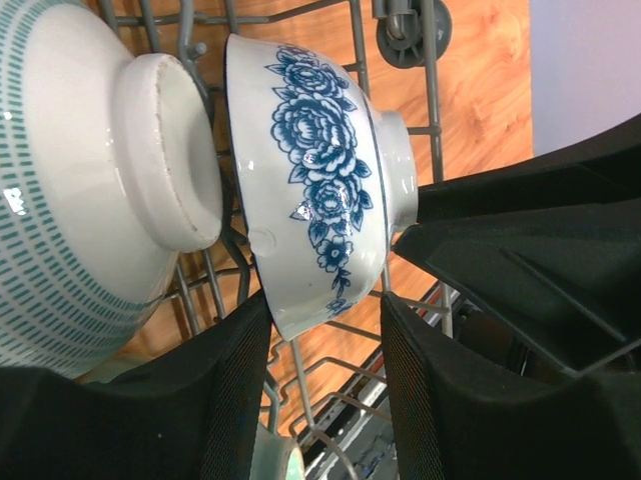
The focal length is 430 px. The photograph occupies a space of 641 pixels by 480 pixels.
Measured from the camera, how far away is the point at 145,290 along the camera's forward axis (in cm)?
10.5

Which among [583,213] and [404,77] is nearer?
[583,213]

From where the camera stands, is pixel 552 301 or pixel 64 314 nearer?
pixel 64 314

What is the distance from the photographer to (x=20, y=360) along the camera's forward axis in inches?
3.40

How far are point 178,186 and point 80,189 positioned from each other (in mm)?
22

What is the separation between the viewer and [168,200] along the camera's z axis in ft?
0.312

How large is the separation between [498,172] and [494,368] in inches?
3.90

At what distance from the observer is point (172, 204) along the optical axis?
9.6cm

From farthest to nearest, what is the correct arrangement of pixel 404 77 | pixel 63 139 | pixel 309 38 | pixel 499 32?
pixel 499 32 > pixel 404 77 > pixel 309 38 > pixel 63 139

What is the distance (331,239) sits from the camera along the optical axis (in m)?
0.129

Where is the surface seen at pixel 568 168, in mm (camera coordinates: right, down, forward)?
(87, -25, 150)

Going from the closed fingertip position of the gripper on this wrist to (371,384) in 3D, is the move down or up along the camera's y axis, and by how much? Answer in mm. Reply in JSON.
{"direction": "down", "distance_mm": 96}

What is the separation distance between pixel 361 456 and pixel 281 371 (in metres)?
0.141

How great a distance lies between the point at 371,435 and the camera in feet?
1.173

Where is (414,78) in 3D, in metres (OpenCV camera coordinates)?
(0.072, -0.124, 0.332)

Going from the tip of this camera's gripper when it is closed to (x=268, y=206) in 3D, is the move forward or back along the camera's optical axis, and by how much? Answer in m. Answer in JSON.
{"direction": "back", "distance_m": 0.028}

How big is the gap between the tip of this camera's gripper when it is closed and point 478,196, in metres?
0.071

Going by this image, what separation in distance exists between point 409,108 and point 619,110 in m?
0.347

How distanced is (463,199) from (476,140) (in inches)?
11.49

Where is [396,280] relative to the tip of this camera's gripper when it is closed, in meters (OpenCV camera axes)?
(0.060, 0.013, 0.202)

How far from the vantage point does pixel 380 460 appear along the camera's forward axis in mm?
365

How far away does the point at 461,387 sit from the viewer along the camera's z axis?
0.216ft

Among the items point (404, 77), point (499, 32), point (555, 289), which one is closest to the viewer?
point (555, 289)

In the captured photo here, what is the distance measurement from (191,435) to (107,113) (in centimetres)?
6.4

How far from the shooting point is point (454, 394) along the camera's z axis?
0.063 meters

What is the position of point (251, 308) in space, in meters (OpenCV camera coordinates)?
(-0.019, 0.019, 0.122)

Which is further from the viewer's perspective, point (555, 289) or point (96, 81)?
point (555, 289)
